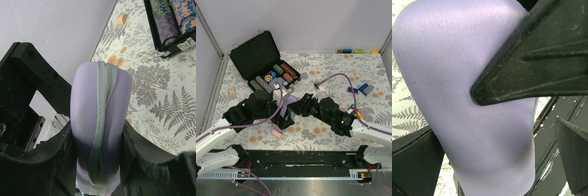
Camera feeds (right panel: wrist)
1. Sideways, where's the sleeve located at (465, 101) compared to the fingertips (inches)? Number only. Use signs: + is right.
-0.7
